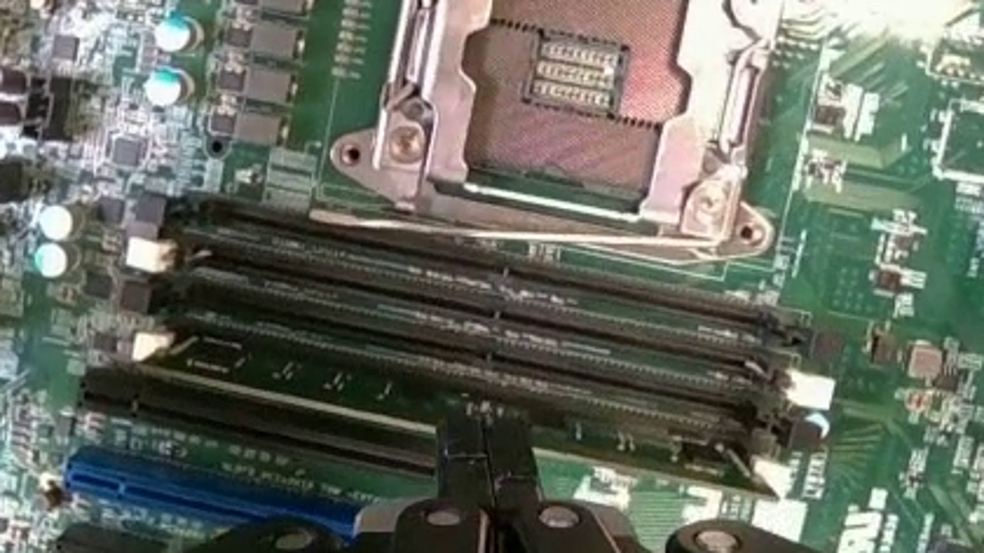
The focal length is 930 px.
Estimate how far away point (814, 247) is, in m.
0.209
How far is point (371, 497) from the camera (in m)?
0.223
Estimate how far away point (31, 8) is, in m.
0.220
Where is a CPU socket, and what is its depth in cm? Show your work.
Location: (582, 52)
Endpoints: (391, 55), (760, 88)
Size in pixels = √((760 - 391)² + (88 - 55)²) = 370 px
Real size ≈ 8.2 cm
Depth = focal length × real size / size in pixels = 930 × 8.2 / 370 = 20.6 cm
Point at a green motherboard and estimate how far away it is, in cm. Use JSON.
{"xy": [966, 99], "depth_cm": 20.4}
